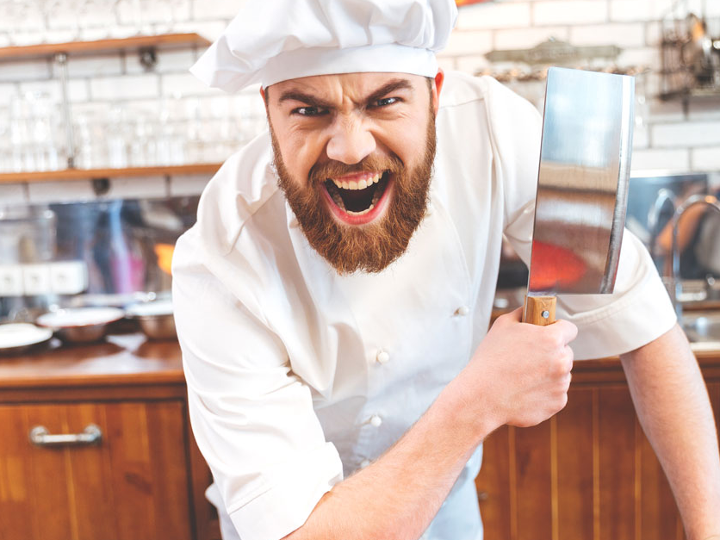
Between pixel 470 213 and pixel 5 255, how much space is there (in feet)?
7.26

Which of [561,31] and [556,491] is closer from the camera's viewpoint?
[556,491]

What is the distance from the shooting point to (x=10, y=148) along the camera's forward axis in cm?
288

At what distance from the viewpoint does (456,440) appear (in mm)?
1134

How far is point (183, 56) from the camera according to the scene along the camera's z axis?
2.98 meters

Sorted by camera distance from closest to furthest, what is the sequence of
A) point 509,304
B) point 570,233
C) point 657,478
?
point 570,233, point 657,478, point 509,304

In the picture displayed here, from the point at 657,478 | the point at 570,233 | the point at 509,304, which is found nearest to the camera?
the point at 570,233

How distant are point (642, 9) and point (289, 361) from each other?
84.7 inches

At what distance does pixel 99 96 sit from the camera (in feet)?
9.89

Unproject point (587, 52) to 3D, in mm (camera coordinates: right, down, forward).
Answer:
(793, -754, 2775)

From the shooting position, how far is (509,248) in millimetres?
2821

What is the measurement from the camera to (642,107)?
2.80 m

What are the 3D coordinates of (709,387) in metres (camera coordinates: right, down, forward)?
(0.97, 0.33, 2.19)

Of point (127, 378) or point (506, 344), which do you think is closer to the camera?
point (506, 344)

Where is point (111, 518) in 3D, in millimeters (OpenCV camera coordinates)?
(-722, 725, 2340)

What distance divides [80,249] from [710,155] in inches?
91.4

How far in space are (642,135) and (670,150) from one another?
0.40ft

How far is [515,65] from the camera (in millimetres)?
2834

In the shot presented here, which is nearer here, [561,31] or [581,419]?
[581,419]

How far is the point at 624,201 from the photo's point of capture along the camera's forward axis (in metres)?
1.10

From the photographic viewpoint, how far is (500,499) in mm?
2286

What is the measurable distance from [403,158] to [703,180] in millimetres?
1953

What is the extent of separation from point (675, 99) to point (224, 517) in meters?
2.14
